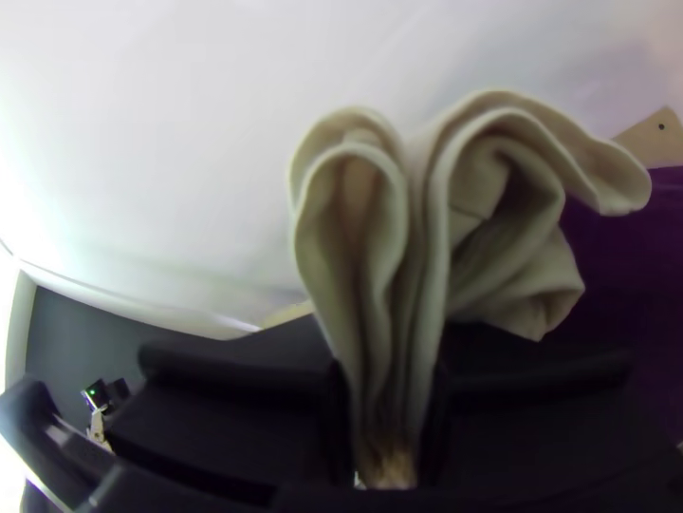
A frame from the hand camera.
The range from the camera to point (206, 269) is 35.6 inches.
The range from the camera to point (244, 313) is 52.1 inches.
The range from the camera to point (507, 40) is 9.8 inches.
The range from the camera to point (170, 108) is 14.3 inches.
The range from the camera to point (484, 81) is 12.0 inches.
